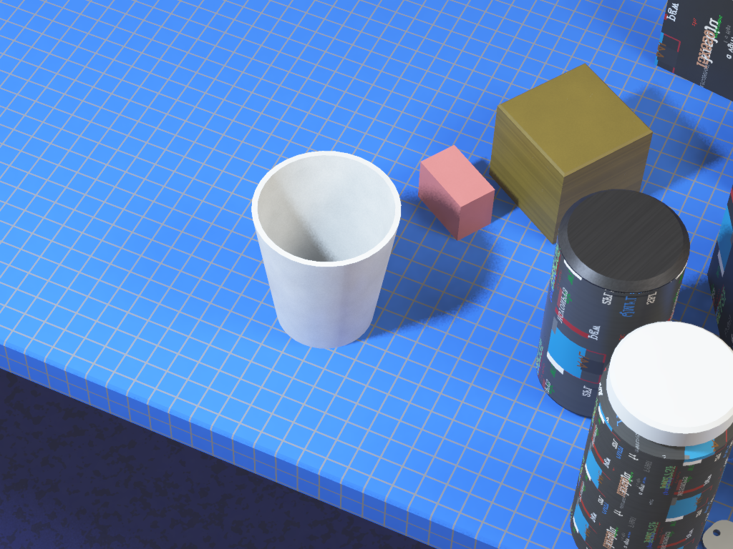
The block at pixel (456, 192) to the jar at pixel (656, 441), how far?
26.2 cm
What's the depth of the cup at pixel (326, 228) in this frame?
103.1 cm
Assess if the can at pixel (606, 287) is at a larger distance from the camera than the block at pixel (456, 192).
no
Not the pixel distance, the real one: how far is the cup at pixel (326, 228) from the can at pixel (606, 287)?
18.9 cm
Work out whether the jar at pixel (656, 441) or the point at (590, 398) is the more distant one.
the point at (590, 398)
